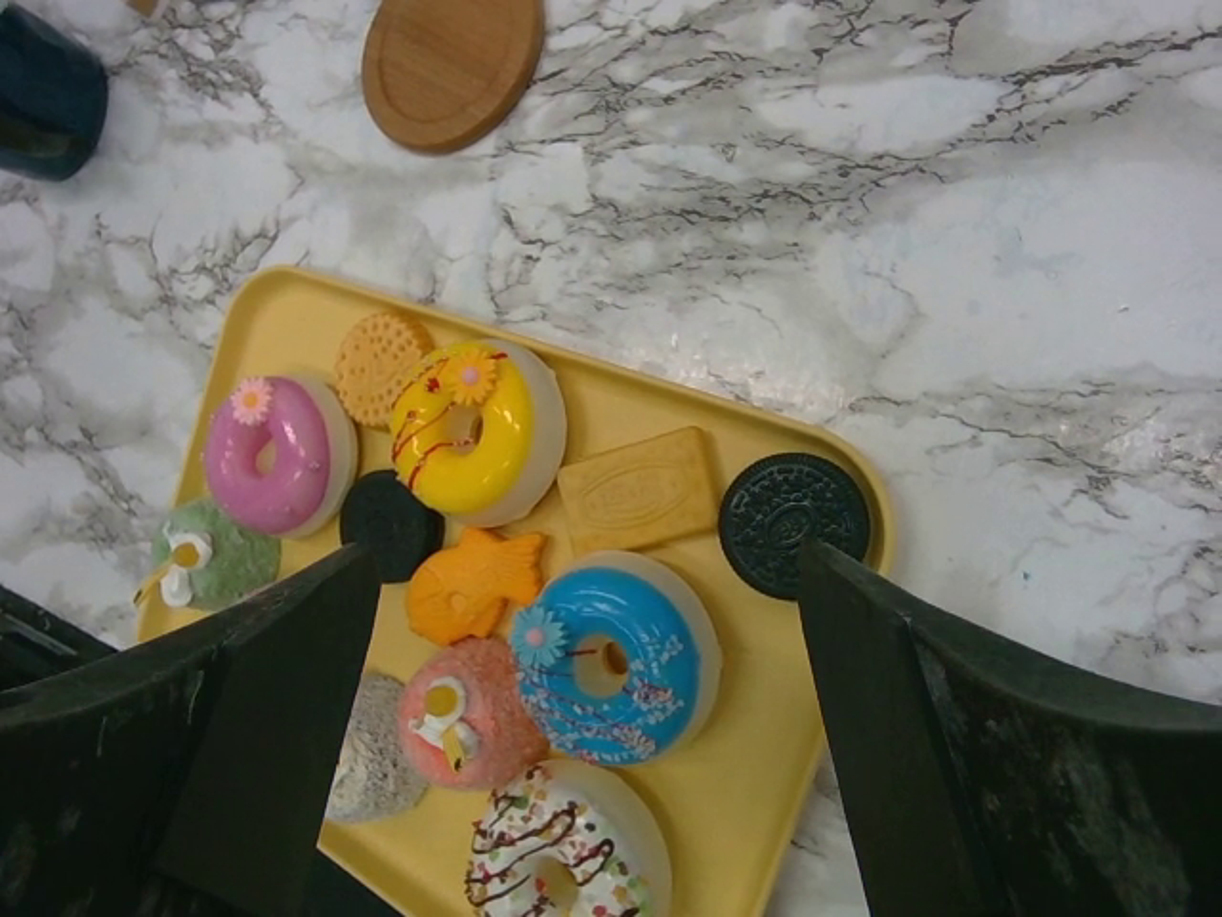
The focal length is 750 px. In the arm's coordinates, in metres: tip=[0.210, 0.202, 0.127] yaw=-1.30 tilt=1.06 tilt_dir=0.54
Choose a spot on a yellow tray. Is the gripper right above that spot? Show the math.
Yellow tray: pixel (728, 793)
Where the gripper would land: (729, 558)
Offset right in the picture ≈ -0.007 m
Offset up in the picture ≈ -0.076 m
Picture right, in the arm's axes = (cos(yaw), sin(yaw)) = (cos(-1.30), sin(-1.30)) = (0.267, -0.964)
Picture up, in the arm's axes = (-sin(yaw), cos(yaw)) = (0.964, 0.267)
Move = offset right · picture right + offset up · picture up = -0.007 · (0.267, -0.964) + (-0.076) · (0.964, 0.267) = (-0.075, -0.014) m
Goal = tip + move = (0.210, 0.202) + (-0.075, -0.014) = (0.135, 0.188) m
Distance to move = √((-0.075)² + (-0.014)²) = 0.076 m
Lined up (within 0.02 m)? 0.076 ≥ 0.02, so no
